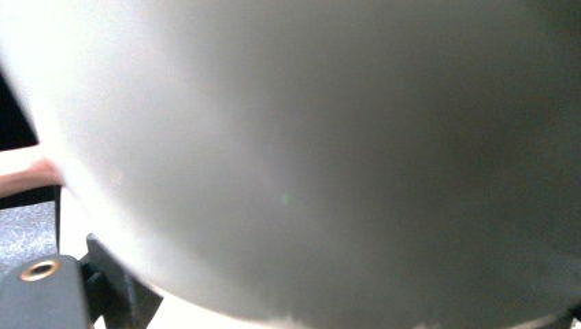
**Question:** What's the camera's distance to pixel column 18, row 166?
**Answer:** 0.341 m from the camera.

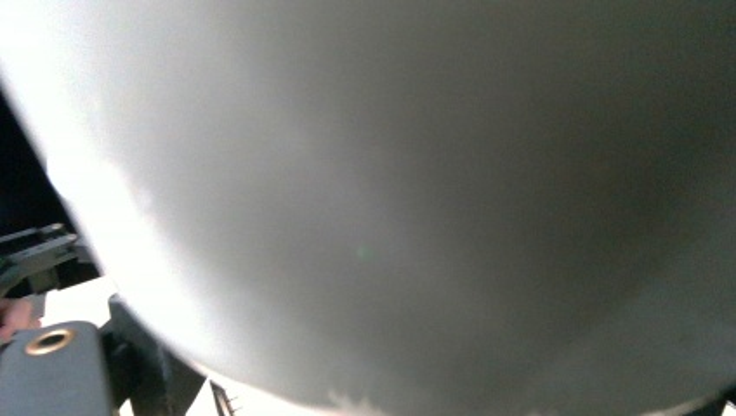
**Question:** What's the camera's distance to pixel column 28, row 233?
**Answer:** 0.330 m from the camera.

